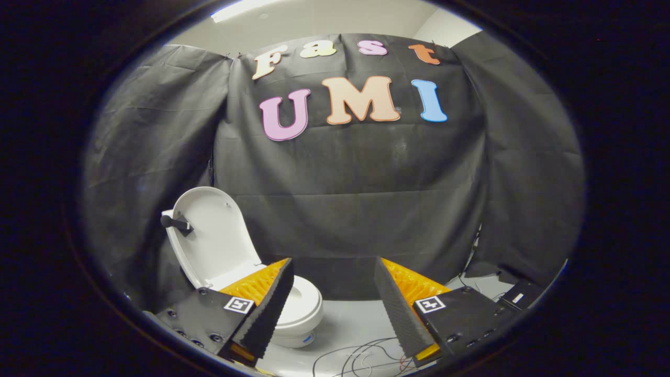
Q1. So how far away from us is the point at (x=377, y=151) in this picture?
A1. 737 mm

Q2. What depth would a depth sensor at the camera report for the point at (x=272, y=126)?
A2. 770 mm

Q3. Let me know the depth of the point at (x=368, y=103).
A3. 685 mm

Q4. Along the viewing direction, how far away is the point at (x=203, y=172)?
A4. 752 mm

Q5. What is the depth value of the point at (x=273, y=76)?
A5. 706 mm

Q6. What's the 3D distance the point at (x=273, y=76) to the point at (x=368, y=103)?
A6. 605 mm

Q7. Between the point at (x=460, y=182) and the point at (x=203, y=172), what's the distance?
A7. 1433 mm

